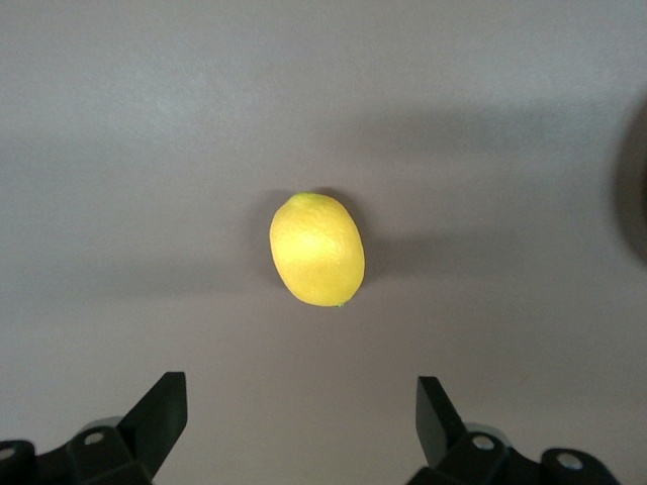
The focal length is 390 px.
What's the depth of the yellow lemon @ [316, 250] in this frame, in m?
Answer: Somewhere near 0.256 meters.
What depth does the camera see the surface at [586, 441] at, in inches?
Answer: 14.7 inches, roughly.
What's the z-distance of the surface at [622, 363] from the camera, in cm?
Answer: Roughly 34.6 centimeters from the viewpoint.
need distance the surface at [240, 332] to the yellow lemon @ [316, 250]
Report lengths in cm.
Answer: It's about 12.9 centimeters.
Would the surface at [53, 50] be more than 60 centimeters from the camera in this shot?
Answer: No
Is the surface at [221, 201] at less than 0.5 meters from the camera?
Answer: Yes
